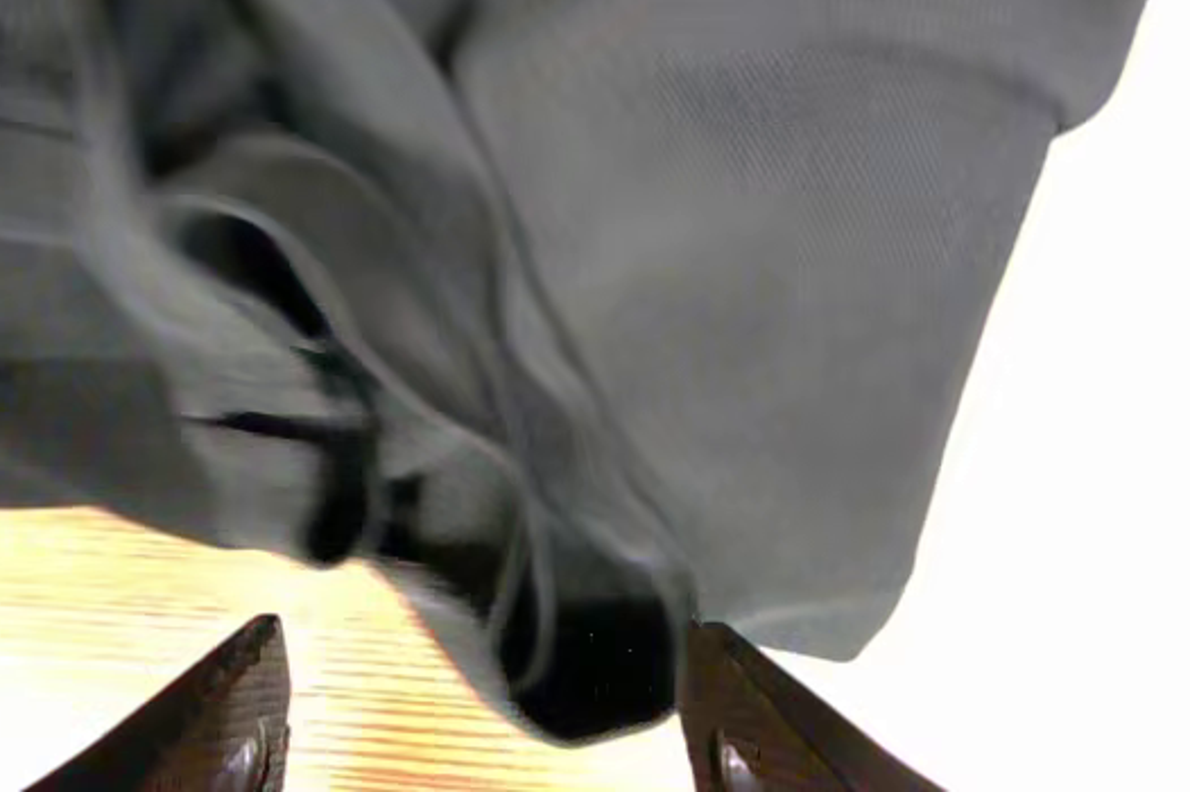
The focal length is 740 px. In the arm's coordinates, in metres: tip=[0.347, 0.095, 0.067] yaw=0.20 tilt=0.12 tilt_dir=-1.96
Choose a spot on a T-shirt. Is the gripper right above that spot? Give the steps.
T-shirt: pixel (734, 272)
Spot straight below the gripper: (518, 432)
Gap right in the image ≈ 0.037 m
Gap up in the image ≈ 0.030 m
Image right, in the arm's axes = (cos(yaw), sin(yaw)) = (cos(0.20), sin(0.20)) = (0.980, 0.199)
Image up, in the arm's axes = (-sin(yaw), cos(yaw)) = (-0.199, 0.980)
Move = gap right × image right + gap up × image up = 0.037 × (0.980, 0.199) + 0.030 × (-0.199, 0.980) = (0.030, 0.037) m
New position = tip + move = (0.347, 0.095) + (0.030, 0.037) = (0.377, 0.132) m
Length of the move = √(0.030² + 0.037²) = 0.048 m
Lined up (within 0.02 m)? 0.048 ≥ 0.02, so no
